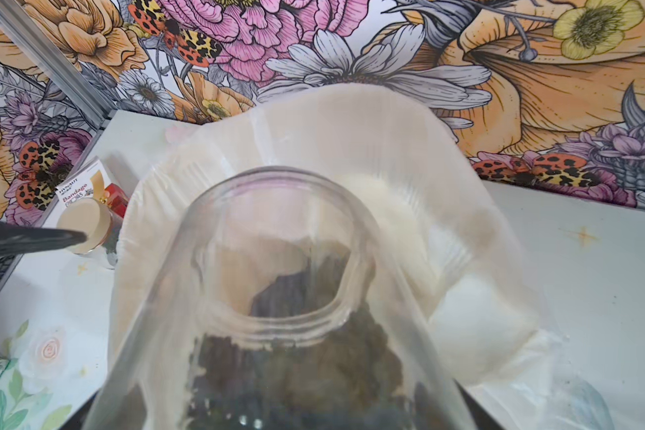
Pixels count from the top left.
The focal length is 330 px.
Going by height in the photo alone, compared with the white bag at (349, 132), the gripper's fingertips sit lower.
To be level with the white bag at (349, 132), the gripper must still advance 21.2 centimeters.
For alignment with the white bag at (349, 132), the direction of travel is right.
